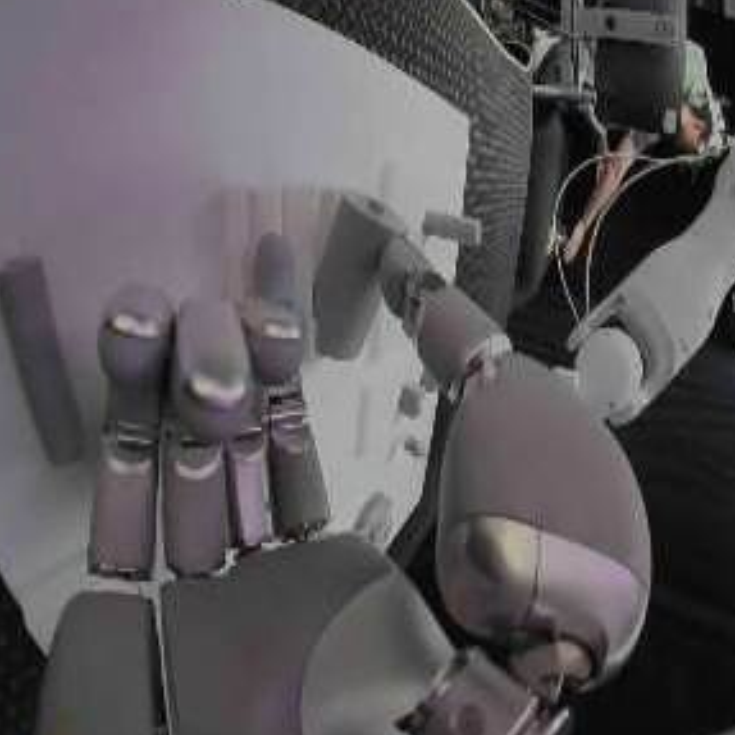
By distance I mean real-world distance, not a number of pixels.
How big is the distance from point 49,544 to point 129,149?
119 millimetres

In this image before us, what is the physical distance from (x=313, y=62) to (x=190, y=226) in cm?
8.8

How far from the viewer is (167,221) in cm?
10.3

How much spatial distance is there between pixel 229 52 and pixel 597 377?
16.62 inches

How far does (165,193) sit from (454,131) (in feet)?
0.863

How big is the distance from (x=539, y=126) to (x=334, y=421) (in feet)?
4.230

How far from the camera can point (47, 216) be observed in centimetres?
6.8

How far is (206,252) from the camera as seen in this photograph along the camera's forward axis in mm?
119

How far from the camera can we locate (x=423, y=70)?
21.9cm

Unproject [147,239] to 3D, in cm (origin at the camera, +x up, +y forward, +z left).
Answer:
(3.4, 9.8, 7.5)

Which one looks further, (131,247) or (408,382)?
(408,382)

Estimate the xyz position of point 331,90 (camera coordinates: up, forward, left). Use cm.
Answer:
(11.0, 14.8, 1.6)

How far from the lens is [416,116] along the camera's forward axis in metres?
0.217

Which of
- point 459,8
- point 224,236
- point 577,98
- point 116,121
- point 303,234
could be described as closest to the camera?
point 116,121

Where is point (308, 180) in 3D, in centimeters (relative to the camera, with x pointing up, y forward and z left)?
(7.2, 15.3, 2.7)

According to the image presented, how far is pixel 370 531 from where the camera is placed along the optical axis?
0.294m

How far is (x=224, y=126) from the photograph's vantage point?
110 mm

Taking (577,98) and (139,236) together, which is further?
(577,98)

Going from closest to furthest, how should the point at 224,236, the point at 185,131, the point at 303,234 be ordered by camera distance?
the point at 185,131, the point at 224,236, the point at 303,234

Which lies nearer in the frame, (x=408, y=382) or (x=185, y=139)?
(x=185, y=139)

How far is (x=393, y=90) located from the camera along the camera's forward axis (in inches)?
7.43

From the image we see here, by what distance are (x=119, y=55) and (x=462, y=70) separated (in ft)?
0.998

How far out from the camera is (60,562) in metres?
0.092
